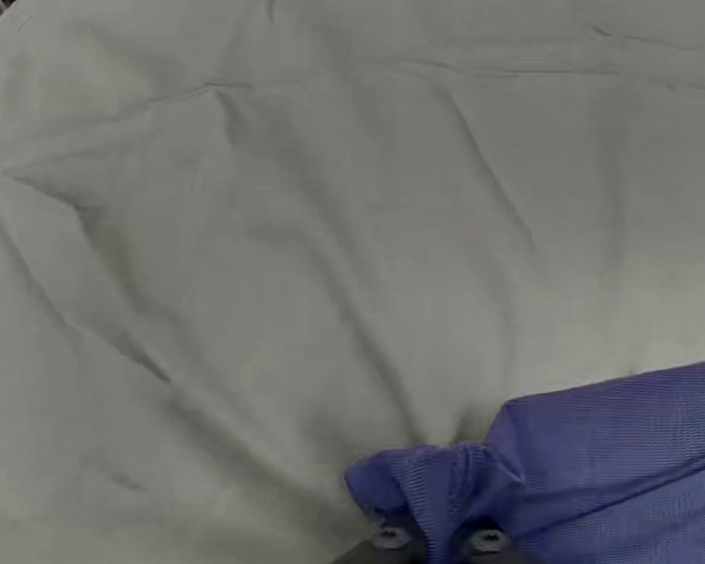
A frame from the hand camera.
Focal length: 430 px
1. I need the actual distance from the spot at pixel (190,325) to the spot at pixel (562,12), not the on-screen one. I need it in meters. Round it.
approx. 0.23 m
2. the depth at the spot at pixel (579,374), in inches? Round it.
approx. 4 in
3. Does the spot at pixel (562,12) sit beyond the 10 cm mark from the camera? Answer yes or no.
yes
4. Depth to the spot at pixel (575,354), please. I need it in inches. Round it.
approx. 4 in
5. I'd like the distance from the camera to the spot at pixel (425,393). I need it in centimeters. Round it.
approx. 11 cm
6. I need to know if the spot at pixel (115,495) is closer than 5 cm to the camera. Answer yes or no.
no
